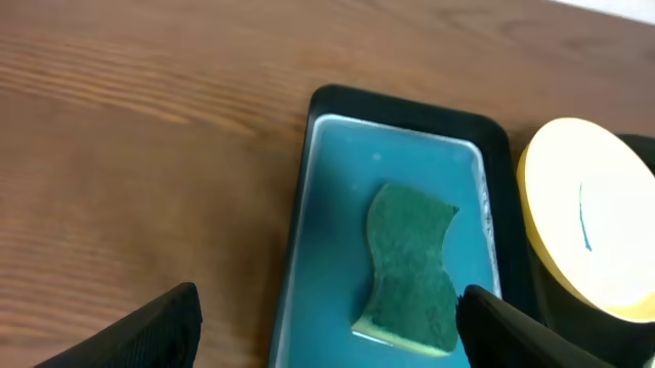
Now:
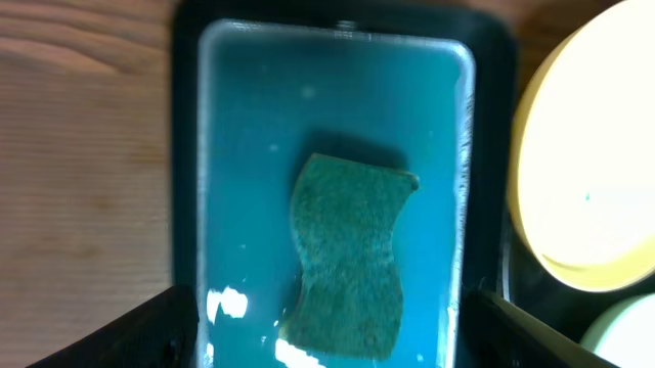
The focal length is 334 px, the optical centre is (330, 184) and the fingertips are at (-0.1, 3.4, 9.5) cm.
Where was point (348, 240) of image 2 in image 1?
[412, 240]
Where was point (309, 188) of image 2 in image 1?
[384, 202]
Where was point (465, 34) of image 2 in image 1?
[473, 134]
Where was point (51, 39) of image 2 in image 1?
[224, 114]
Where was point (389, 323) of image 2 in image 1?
[450, 316]
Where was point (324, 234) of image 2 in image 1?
[394, 237]
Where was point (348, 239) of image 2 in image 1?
[412, 239]
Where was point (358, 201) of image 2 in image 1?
[418, 215]
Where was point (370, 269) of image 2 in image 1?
[431, 268]
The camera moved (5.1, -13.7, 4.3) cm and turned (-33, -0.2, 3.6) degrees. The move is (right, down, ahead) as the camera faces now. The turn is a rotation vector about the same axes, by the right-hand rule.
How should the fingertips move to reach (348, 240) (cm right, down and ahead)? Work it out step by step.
In image 1: (412, 240)
Lens distortion: small
With the camera's turn undone = (412, 240) rotated by (33, 0.2, -3.6) degrees = (417, 33)
Shift in y = 33 − 240 = -207 px
Pixels from centre = 33 − 184 = -151 px
Depth = (focal length × move down − pixels from centre × move ahead) / shift = (334 × (-13.7) − (-151) × 4.3) / (-207) = (-4575.8 − (-649.3)) / (-207) = -3926.5 / (-207) = 19.0 cm
Right of the camera = (x − centre x) × depth / focal length = (348 − 330) × 19.0 / 334 = 1.0 cm
Down from the camera = (y − centre y) × depth / focal length = (240 − 184) × 19.0 / 334 = 3.2 cm
From the fingertips = (right, down, depth) − fingertips = (1.0, 3.2, 19.0) − (-0.1, 3.4, 9.5) = (1.1, -0.2, 9.5) cm
Between the fingers? no
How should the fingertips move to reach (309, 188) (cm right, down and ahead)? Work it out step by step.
In image 1: (384, 202)
Lens distortion: small
With the camera's turn undone = (384, 202) rotated by (33, 0.2, -3.6) degrees = (388, -13)
Shift in y = -13 − 188 = -201 px
Pixels from centre = -13 − 184 = -197 px
Depth = (focal length × move down − pixels from centre × move ahead) / shift = (334 × (-13.7) − (-197) × 4.3) / (-201) = (-4575.8 − (-847.1)) / (-201) = -3728.7 / (-201) = 18.6 cm
Right of the camera = (x − centre x) × depth / focal length = (309 − 330) × 18.6 / 334 = -1.2 cm
Down from the camera = (y − centre y) × depth / focal length = (188 − 184) × 18.6 / 334 = 0.2 cm
From the fingertips = (right, down, depth) − fingertips = (-1.2, 0.2, 18.6) − (-0.1, 3.4, 9.5) = (-1.1, -3.2, 9.1) cm
Between the fingers? no
